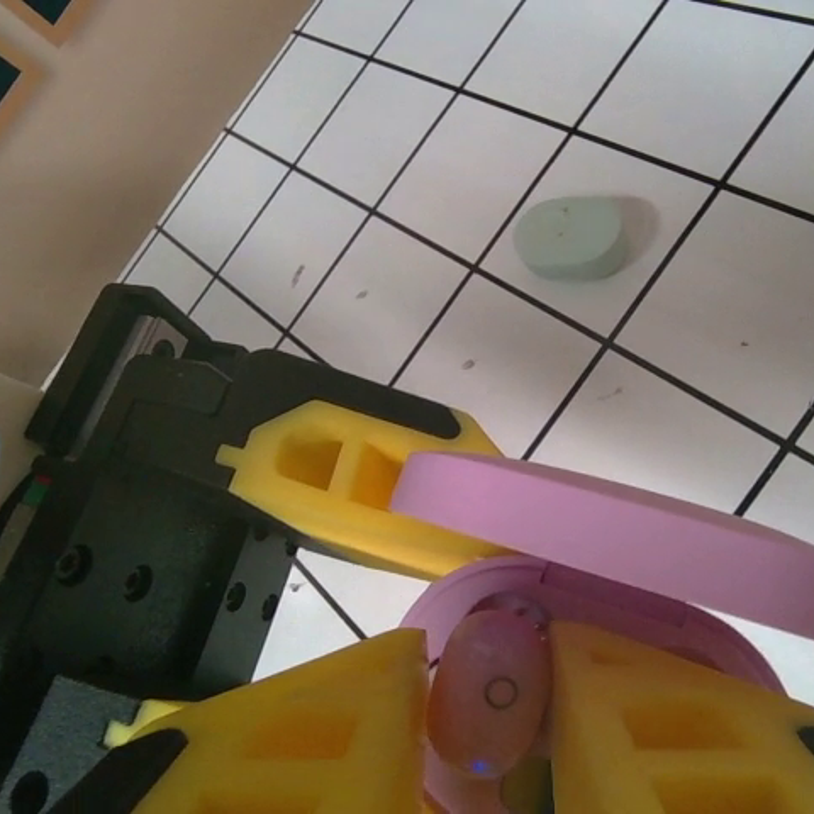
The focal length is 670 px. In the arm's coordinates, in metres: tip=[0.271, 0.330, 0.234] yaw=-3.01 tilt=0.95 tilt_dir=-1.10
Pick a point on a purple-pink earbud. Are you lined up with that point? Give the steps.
Purple-pink earbud: pixel (492, 692)
Where the gripper would land, going straight down: (487, 661)
Offset right in the picture ~ 0.005 m
Offset up in the picture ~ -0.005 m
Picture right, in the arm's axes = (cos(yaw), sin(yaw)) = (cos(-3.01), sin(-3.01)) = (-0.991, -0.131)
Picture up, in the arm's axes = (-sin(yaw), cos(yaw)) = (0.131, -0.991)
Move = offset right * picture right + offset up * picture up = 0.005 * (-0.991, -0.131) + (-0.005) * (0.131, -0.991) = (-0.006, 0.004) m
Goal = tip + move = (0.271, 0.330) + (-0.006, 0.004) = (0.265, 0.334) m
Length of the move = sqrt((-0.006)**2 + 0.004**2) = 0.007 m
Lined up (within 0.02 m)? 0.007 < 0.02, so yes
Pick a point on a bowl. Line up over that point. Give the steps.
Bowl: pixel (677, 631)
Where the gripper would land, going straight down: (487, 661)
Offset right in the picture ~ 0.025 m
Offset up in the picture ~ 0.003 m
Picture right, in the arm's axes = (cos(yaw), sin(yaw)) = (cos(-3.01), sin(-3.01)) = (-0.991, -0.131)
Picture up, in the arm's axes = (-sin(yaw), cos(yaw)) = (0.131, -0.991)
Move = offset right * picture right + offset up * picture up = 0.025 * (-0.991, -0.131) + 0.003 * (0.131, -0.991) = (-0.024, -0.006) m
Goal = tip + move = (0.271, 0.330) + (-0.024, -0.006) = (0.247, 0.324) m
Length of the move = sqrt((-0.024)**2 + (-0.006)**2) = 0.025 m
Already lined up (within 0.02 m)? 0.025 >= 0.02, so no
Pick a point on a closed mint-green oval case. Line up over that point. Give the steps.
Closed mint-green oval case: pixel (572, 238)
Where the gripper would land, going straight down: (487, 661)
Offset right in the picture ~ -0.033 m (measured in the arm's xy plane; from this camera angle, the point appears right of the landing spot)
Offset up in the picture ~ 0.211 m
Picture right, in the arm's axes = (cos(yaw), sin(yaw)) = (cos(-3.01), sin(-3.01)) = (-0.991, -0.131)
Picture up, in the arm's axes = (-sin(yaw), cos(yaw)) = (0.131, -0.991)
Move = offset right * picture right + offset up * picture up = -0.033 * (-0.991, -0.131) + 0.211 * (0.131, -0.991) = (0.060, -0.205) m
Goal = tip + move = (0.271, 0.330) + (0.060, -0.205) = (0.331, 0.125) m
Length of the move = sqrt(0.060**2 + (-0.205)**2) = 0.214 m
Already lined up (within 0.02 m)? 0.214 >= 0.02, so no
